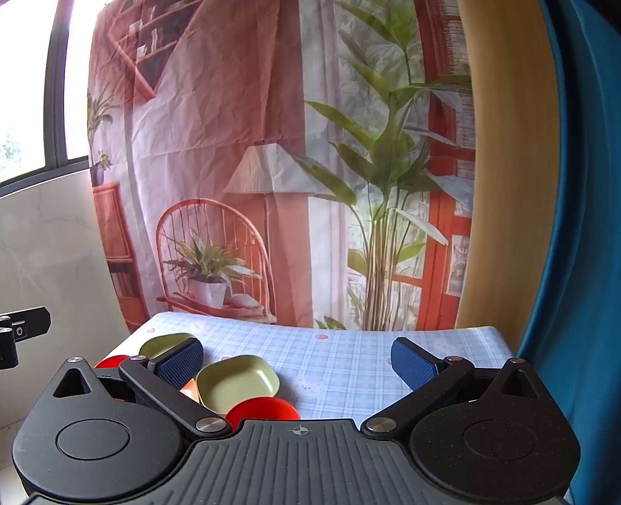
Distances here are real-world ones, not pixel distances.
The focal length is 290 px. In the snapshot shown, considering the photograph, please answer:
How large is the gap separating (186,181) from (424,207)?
651mm

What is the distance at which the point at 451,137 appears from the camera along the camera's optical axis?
54.7cm

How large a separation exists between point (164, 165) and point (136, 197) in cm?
17.4

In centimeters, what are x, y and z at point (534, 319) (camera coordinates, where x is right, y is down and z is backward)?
(62.7, 12.7, -57.7)

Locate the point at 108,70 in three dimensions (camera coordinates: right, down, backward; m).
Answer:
(-0.702, -0.738, -0.699)

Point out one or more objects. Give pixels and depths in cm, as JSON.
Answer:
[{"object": "blue checked tablecloth", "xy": [342, 350], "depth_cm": 63.7}]

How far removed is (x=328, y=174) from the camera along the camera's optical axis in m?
0.66

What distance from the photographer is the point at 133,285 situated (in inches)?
40.35

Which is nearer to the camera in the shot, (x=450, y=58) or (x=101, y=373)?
(x=101, y=373)

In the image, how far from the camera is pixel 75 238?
0.99 metres

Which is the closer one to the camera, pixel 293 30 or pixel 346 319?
pixel 293 30

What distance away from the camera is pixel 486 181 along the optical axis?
1.872 feet

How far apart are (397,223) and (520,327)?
514mm

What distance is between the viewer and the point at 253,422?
0.192 feet

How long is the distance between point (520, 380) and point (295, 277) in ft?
2.40

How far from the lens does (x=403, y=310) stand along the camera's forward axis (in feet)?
2.40

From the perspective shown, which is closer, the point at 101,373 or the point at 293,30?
the point at 101,373

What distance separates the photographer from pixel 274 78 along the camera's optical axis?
599 mm
